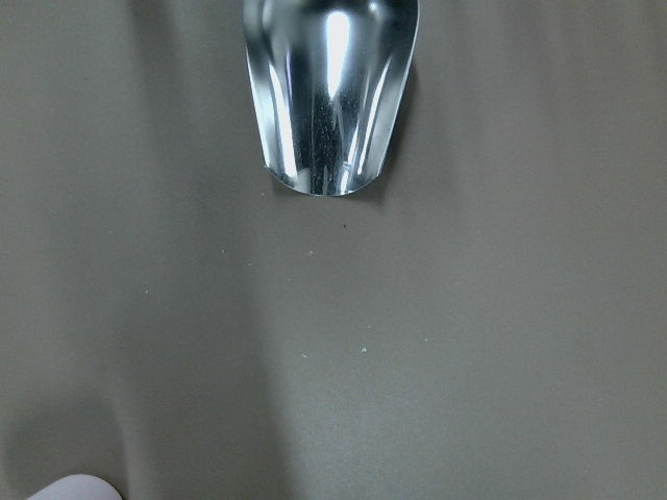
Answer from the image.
What distance is the spot at pixel (47, 418) from the camera at?
0.308 meters
Camera distance of the spot at pixel (396, 346)?
0.308 meters
does the camera sit more than 0.6 meters from the spot at pixel (180, 58)
(Y/N)
N
I need to know: is the spot at pixel (220, 265) over 0.47 meters from the camera? (Y/N)
N
